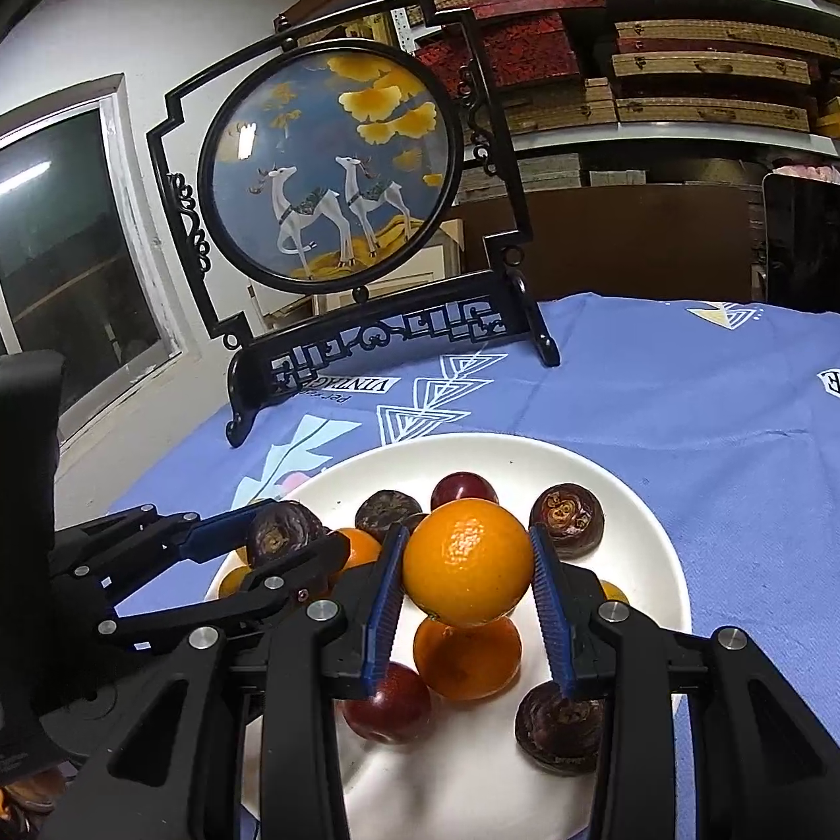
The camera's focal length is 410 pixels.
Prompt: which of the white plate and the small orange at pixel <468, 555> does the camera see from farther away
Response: The white plate.

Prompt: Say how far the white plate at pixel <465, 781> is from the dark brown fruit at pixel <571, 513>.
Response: 14 cm.

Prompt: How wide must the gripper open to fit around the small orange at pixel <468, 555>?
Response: 3 cm.

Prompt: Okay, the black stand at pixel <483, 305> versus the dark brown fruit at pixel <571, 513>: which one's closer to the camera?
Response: The dark brown fruit.

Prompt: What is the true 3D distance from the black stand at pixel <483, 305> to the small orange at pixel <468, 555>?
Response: 40 cm.

